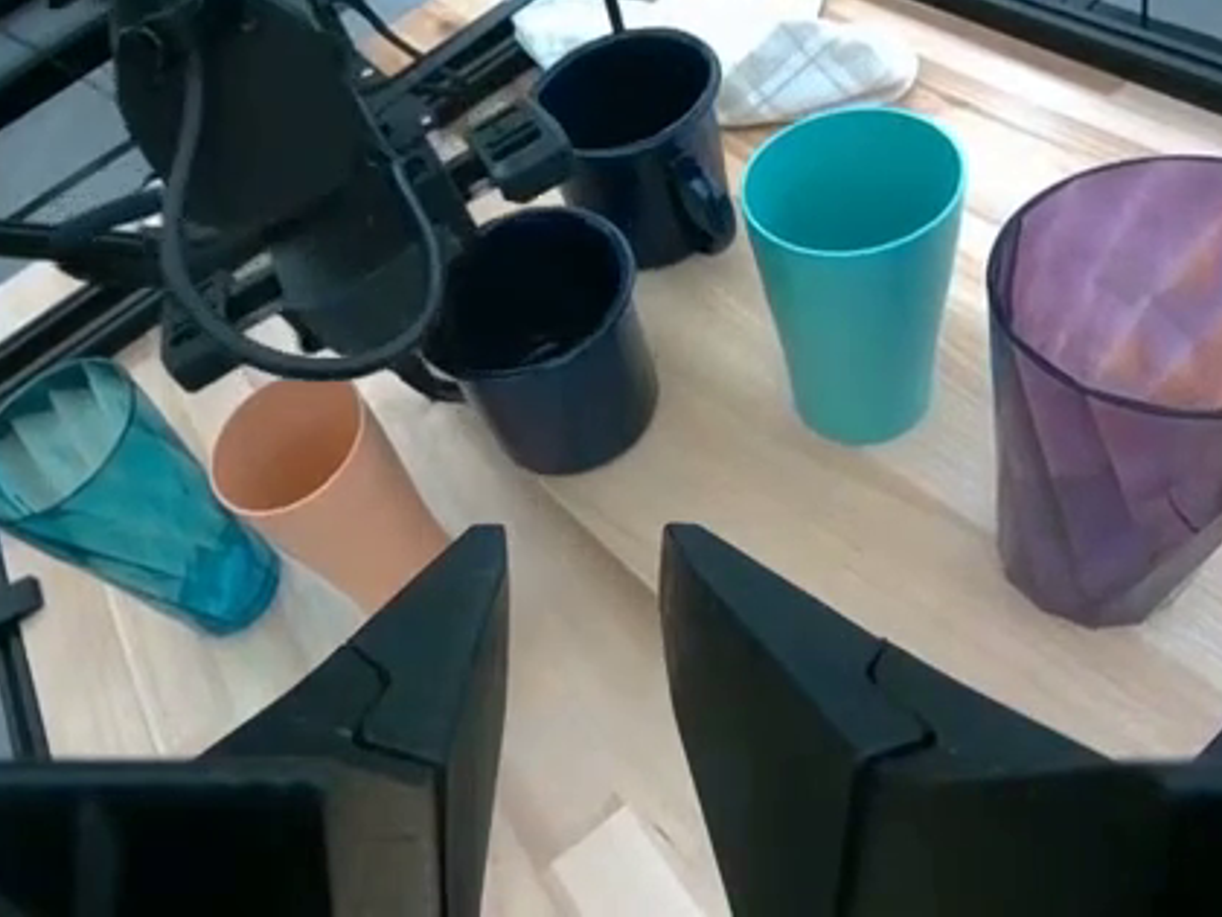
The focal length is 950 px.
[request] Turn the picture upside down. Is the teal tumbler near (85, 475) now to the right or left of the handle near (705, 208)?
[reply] Right.
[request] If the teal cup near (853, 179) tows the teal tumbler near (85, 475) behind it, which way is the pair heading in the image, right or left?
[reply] Right.
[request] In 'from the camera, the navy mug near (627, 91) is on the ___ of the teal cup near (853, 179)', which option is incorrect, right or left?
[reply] Right.
